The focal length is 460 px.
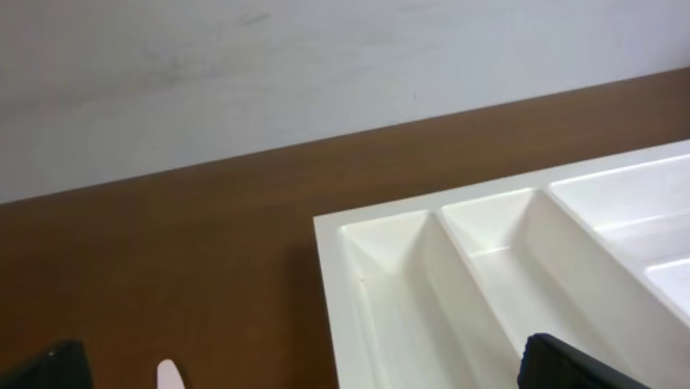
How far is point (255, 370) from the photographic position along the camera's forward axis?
30.3 cm

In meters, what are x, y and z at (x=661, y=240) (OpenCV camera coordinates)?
(0.233, 0.034, 0.353)

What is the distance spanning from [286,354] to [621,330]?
206 mm

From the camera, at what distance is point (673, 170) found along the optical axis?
362 mm

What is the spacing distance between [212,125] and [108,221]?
0.18 m

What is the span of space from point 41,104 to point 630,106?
72.0 cm

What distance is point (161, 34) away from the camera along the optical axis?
0.53 metres

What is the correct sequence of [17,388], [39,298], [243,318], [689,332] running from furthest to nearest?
[39,298] > [243,318] > [689,332] > [17,388]

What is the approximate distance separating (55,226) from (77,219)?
2.7 centimetres

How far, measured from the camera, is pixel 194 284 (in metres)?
0.39

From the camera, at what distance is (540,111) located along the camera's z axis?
0.58m

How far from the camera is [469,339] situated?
29.1 centimetres

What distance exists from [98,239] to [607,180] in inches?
19.40

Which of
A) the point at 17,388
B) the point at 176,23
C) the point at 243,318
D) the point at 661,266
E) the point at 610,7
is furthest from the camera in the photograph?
the point at 610,7

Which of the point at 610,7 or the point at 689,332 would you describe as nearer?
the point at 689,332

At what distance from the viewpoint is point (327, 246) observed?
33.0 centimetres

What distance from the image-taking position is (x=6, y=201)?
0.61 metres

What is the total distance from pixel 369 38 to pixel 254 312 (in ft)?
1.20

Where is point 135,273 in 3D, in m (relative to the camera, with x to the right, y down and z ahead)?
(-0.201, 0.075, 0.420)

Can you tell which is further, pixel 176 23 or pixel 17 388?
pixel 176 23

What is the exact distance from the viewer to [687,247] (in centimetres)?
34.2

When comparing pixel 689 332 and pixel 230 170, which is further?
pixel 230 170

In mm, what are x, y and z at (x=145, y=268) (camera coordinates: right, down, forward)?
(-193, 72, 425)
